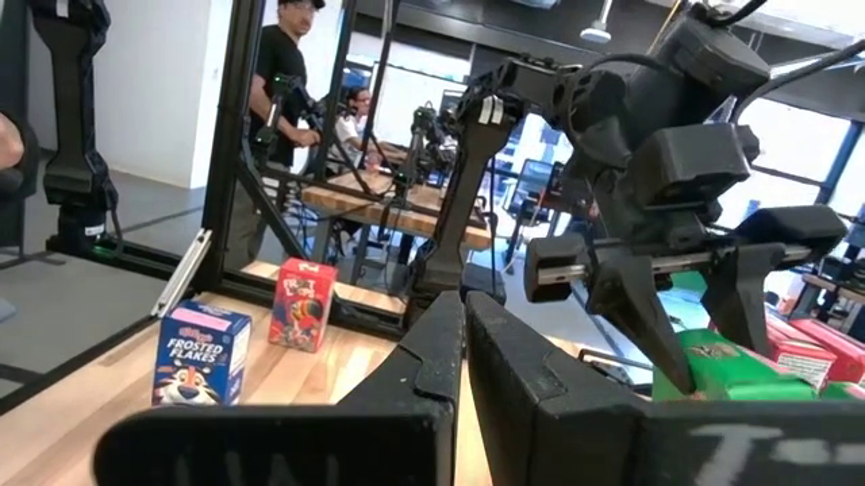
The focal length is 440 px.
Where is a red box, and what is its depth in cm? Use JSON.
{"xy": [307, 278], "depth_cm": 60.7}
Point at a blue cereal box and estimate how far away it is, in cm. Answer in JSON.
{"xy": [203, 331], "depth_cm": 41.6}
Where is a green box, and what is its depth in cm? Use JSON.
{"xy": [737, 375], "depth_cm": 21.2}
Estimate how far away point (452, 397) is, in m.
0.060
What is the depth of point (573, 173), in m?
0.369
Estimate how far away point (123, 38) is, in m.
3.352
